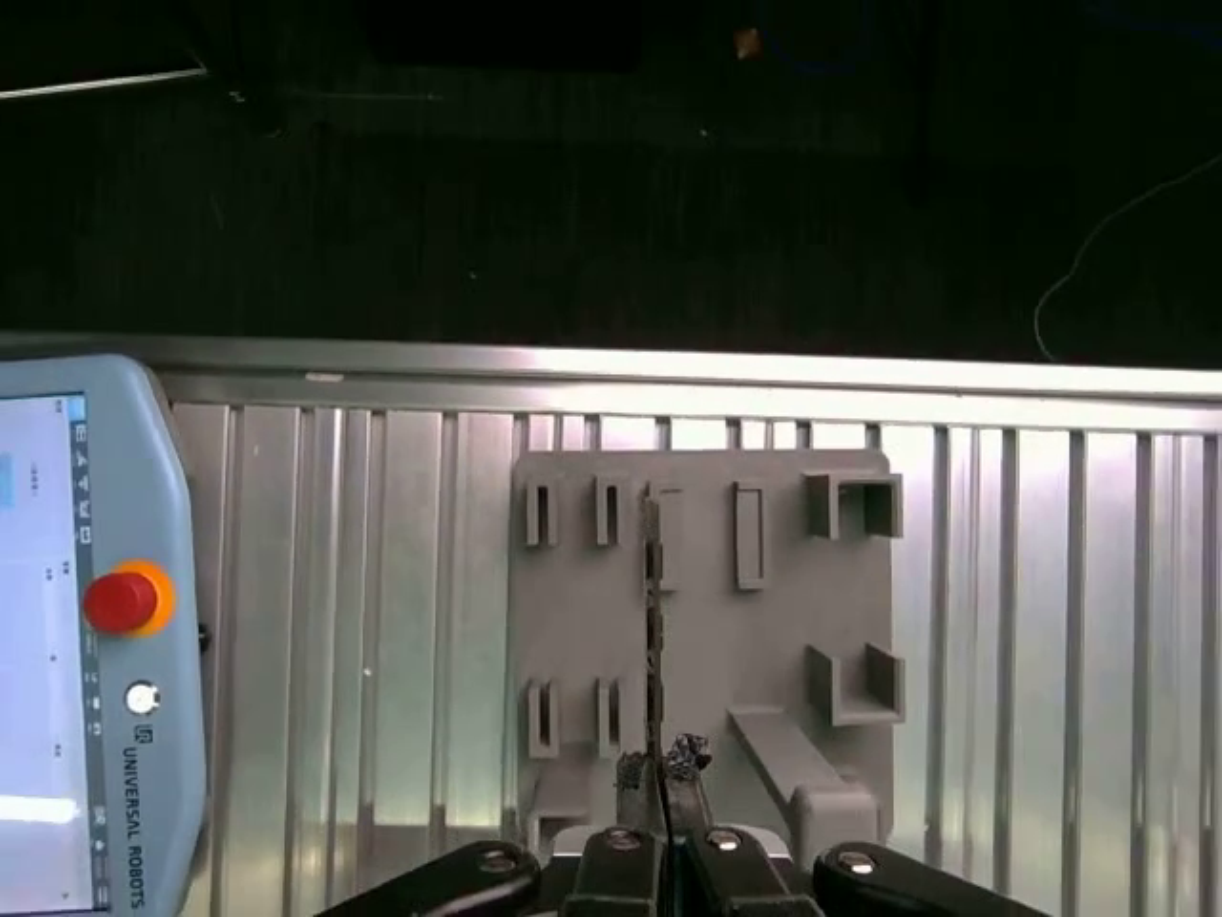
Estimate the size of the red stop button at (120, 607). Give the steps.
Physical span ~ 2.9 cm
Endpoints: (120, 572), (120, 633)
Apparent span = 633 - 572 = 61 px
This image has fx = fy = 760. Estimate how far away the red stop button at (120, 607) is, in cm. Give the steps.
Depth = focal length * physical span / apparent span = 760 * 2.9 / 61 = 36.1 cm
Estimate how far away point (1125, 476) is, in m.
0.429
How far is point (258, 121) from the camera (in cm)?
123.0
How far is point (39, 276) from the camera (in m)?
1.214
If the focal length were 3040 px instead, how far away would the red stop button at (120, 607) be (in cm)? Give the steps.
Depth = focal length * physical span / apparent span = 3040 * 2.9 / 61 = 144.5 cm
